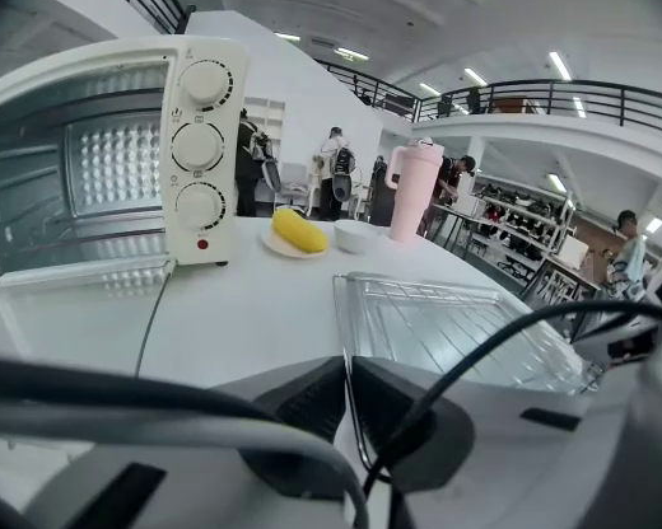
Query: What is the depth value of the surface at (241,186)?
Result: about 2320 millimetres
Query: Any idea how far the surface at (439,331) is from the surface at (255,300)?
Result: about 228 millimetres
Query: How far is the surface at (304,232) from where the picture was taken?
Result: about 332 millimetres
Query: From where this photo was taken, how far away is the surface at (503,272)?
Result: about 3018 millimetres
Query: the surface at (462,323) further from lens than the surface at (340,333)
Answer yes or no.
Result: yes
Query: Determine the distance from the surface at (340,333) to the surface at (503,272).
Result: about 4459 millimetres
